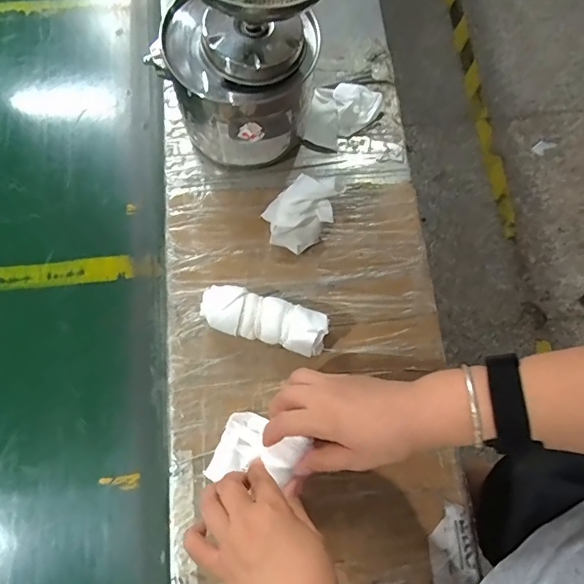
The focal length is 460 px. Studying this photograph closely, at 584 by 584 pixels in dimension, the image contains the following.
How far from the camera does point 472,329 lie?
1.175 m

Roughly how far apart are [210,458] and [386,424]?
0.174 metres

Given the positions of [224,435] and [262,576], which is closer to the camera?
[262,576]

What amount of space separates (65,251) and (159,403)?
0.644 feet

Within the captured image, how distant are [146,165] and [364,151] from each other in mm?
250

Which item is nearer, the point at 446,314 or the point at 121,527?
the point at 121,527

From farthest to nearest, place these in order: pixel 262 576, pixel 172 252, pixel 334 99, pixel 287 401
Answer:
pixel 334 99
pixel 172 252
pixel 287 401
pixel 262 576

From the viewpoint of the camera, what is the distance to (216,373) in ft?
1.450

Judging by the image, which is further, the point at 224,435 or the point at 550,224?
the point at 550,224

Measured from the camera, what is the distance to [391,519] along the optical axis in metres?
0.411

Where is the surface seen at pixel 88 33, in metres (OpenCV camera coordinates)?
(-0.256, -0.325, 0.580)

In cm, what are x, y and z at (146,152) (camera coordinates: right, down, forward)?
(-17.0, -16.3, 53.5)

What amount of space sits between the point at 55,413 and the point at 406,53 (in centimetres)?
145.3

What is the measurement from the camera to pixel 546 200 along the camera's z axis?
140.8cm

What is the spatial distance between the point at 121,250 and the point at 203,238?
9.6 centimetres

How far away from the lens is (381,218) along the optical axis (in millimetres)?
494

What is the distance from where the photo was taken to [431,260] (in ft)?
4.045

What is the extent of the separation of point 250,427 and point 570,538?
26.4 centimetres

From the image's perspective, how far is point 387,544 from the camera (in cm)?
40.6

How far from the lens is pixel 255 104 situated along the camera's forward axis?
0.408 m

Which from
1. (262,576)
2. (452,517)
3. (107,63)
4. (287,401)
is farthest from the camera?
(107,63)

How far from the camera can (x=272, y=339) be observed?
420 mm

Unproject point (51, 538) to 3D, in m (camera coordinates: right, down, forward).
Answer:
(-0.223, 0.229, 0.428)
